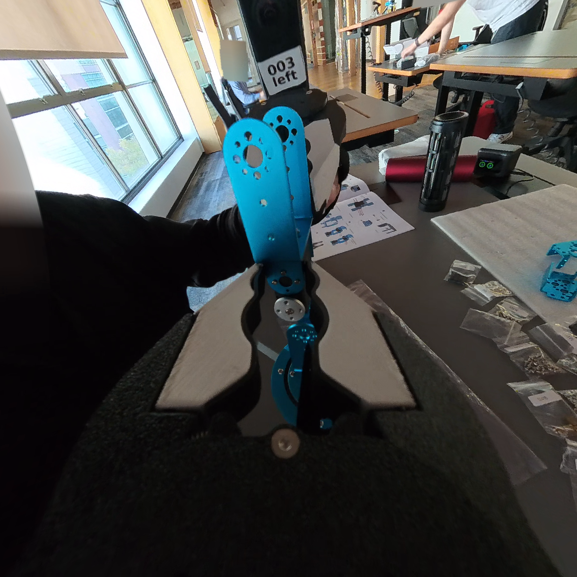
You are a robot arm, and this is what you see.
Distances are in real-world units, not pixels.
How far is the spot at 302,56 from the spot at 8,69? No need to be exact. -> 275 cm.
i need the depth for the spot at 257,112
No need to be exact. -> 22 cm.
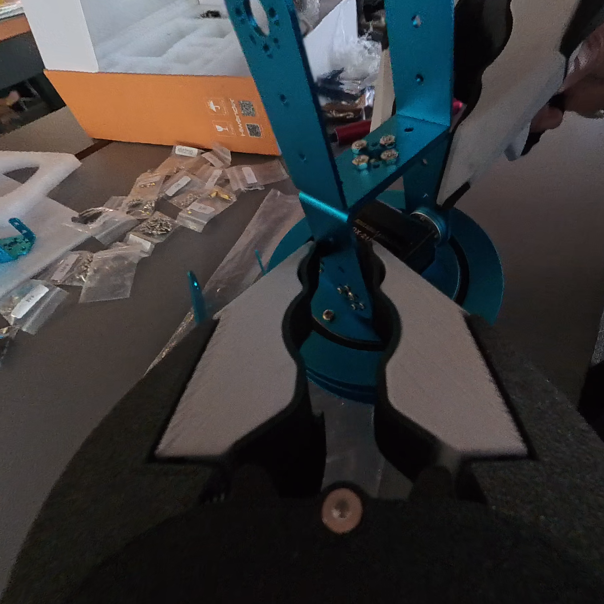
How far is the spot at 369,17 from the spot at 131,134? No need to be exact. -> 205 cm.
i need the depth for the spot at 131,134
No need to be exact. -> 48 cm.
